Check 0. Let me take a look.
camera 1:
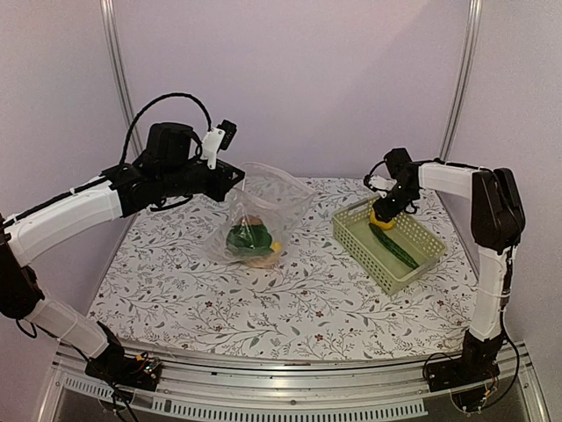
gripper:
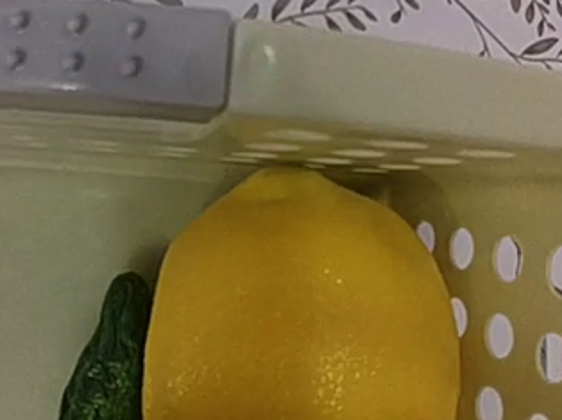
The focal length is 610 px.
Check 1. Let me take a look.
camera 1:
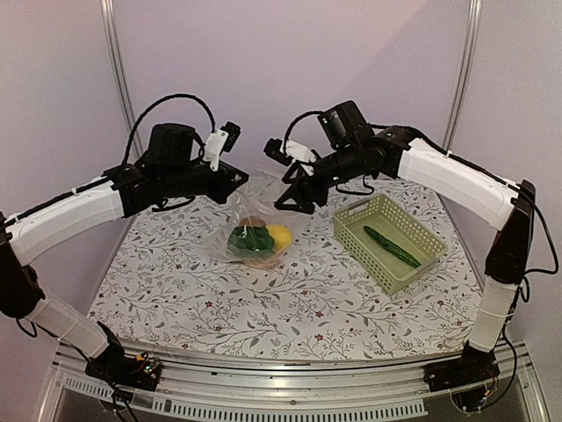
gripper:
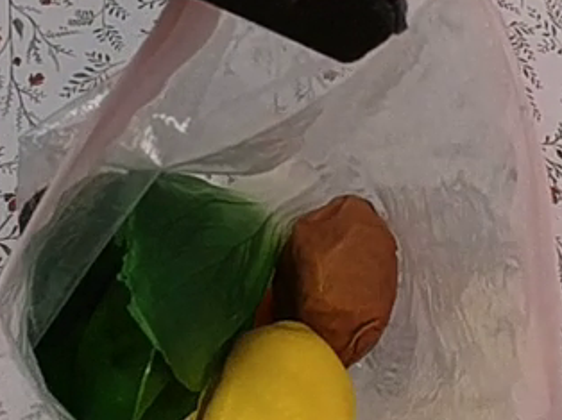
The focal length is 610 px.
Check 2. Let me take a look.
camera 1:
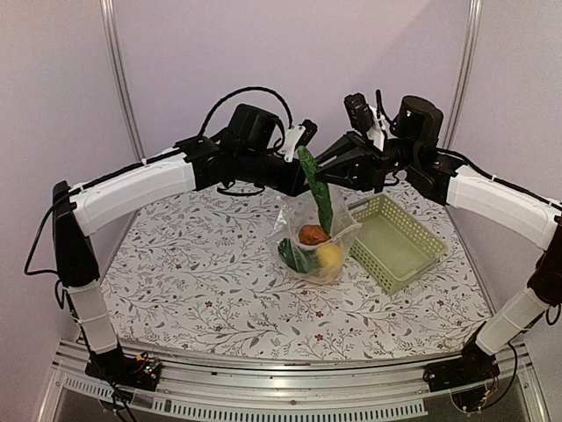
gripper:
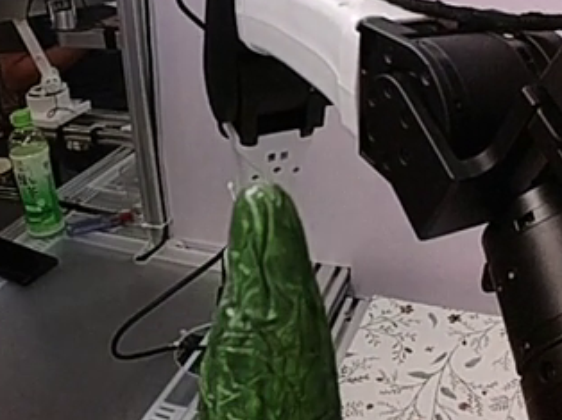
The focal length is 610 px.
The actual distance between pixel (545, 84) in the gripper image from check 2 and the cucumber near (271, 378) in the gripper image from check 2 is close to 0.117 meters.
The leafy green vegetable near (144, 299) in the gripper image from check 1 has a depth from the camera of 0.173 meters.
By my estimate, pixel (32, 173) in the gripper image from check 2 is 0.900 meters from the camera.
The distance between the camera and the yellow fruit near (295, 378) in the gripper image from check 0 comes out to 0.099 meters.
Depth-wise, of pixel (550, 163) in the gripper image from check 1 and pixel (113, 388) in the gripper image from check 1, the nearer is pixel (113, 388) in the gripper image from check 1.
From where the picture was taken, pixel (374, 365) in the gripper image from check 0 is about 0.100 meters away.
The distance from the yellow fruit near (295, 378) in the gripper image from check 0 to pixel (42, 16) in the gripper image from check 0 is 0.068 meters.
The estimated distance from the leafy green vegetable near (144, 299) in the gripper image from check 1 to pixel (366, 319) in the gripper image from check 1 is 0.121 meters.
